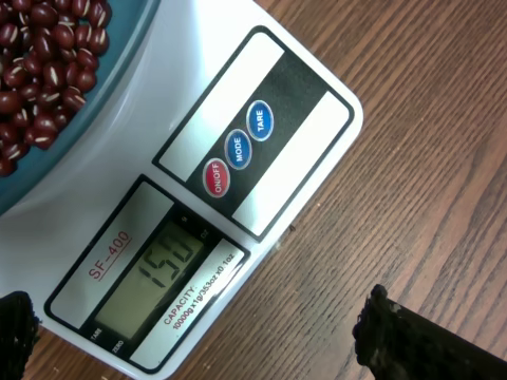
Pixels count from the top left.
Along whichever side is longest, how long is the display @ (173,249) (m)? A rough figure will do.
Approximately 0.05 m.
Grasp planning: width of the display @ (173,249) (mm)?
Approximately 18 mm.
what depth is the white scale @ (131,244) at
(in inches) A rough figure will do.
Approximately 5 in.
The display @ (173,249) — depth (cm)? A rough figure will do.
Approximately 14 cm.
